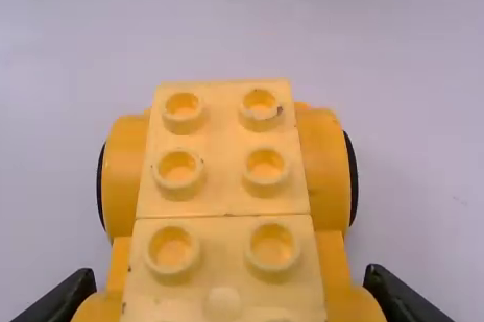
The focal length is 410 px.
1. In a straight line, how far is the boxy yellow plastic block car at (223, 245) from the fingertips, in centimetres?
3.2 centimetres
